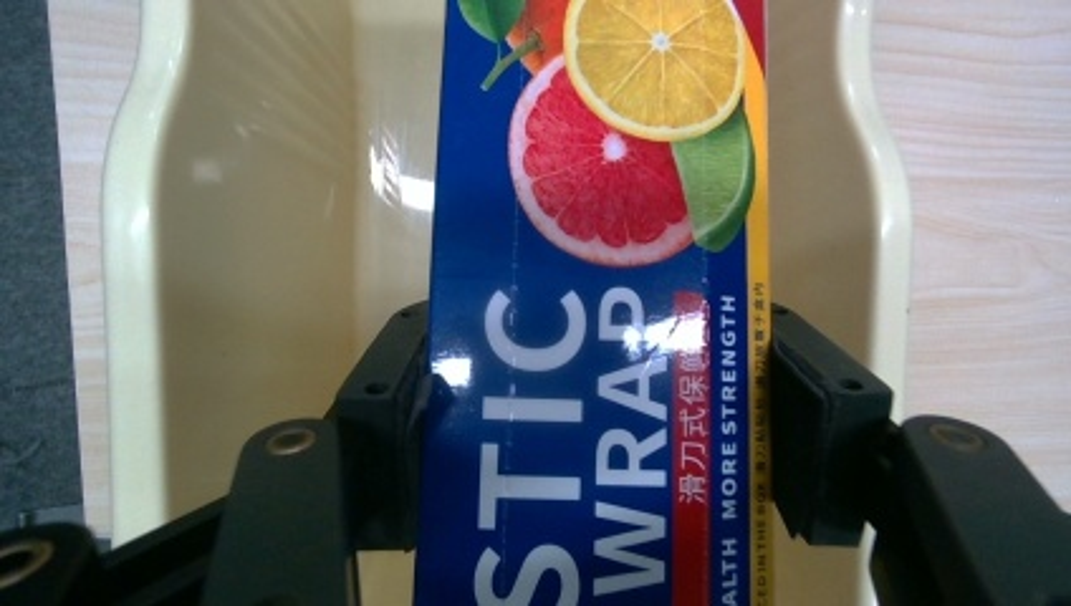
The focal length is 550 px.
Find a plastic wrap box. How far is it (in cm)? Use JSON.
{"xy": [587, 380], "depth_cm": 8.2}
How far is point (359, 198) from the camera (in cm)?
24.6
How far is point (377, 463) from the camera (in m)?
0.072
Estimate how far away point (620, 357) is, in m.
0.082
